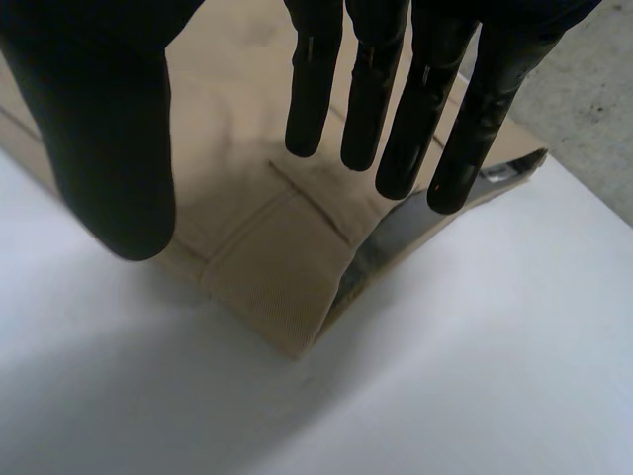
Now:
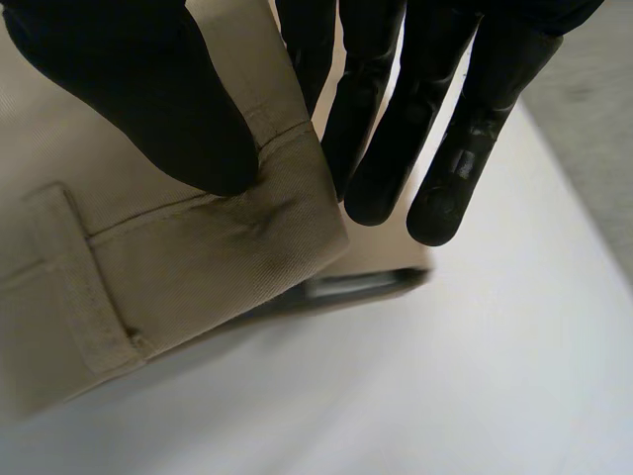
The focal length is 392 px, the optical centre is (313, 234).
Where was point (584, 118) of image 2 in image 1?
[608, 138]
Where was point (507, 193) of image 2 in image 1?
[550, 231]
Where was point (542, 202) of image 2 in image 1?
[593, 237]
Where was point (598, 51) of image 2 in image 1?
[602, 67]
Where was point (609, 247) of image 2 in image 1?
out of view
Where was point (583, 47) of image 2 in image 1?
[582, 68]
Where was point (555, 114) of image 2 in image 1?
[572, 141]
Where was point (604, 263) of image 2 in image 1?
out of view
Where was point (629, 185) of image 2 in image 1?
out of view
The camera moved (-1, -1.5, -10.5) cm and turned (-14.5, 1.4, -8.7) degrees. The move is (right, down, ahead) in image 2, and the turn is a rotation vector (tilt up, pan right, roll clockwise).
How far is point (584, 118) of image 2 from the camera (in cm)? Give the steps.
Match in image 1: (608, 138)
Lens distortion: small
With the camera's turn undone = (608, 138) rotated by (14.5, -1.4, 8.7) degrees = (637, 77)
Disparity in x = 637 - 584 = 53 px
Pixels from centre = 637 - 313 = 324 px
Depth = (focal length * move right - pixels from centre * move ahead) / disparity = (392 * (-1) - 324 * (-10.5)) / 53 = (-392 - (-3402)) / 53 = 3010 / 53 = 56.8 cm
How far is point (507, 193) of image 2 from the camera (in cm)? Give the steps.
Match in image 1: (550, 231)
Lens distortion: small
With the camera's turn undone = (550, 231) rotated by (14.5, -1.4, 8.7) degrees = (548, 167)
Disparity in x = 548 - 507 = 41 px
Pixels from centre = 548 - 313 = 235 px
Depth = (focal length * move right - pixels from centre * move ahead) / disparity = (392 * (-1) - 235 * (-10.5)) / 41 = (-392 - (-2467.5)) / 41 = 2075.5 / 41 = 50.6 cm
